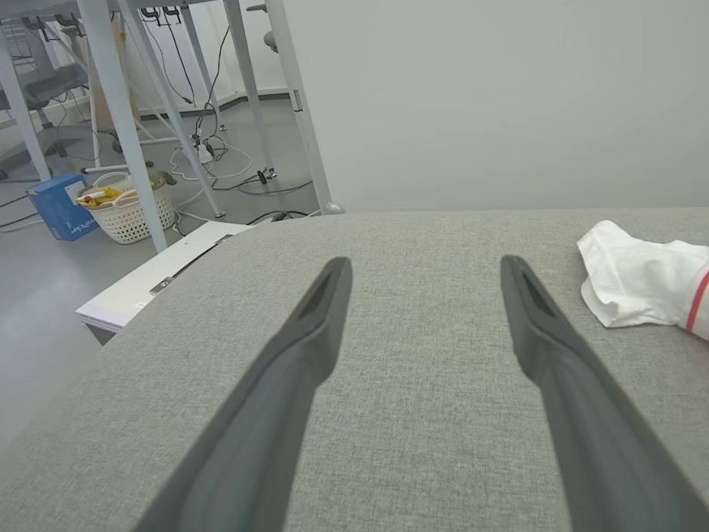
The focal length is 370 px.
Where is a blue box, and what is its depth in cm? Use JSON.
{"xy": [69, 220], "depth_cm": 127.5}
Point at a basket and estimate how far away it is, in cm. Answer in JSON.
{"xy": [120, 218], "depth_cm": 116.5}
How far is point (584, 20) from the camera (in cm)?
47.7
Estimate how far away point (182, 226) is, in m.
1.304
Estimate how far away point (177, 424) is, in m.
0.223
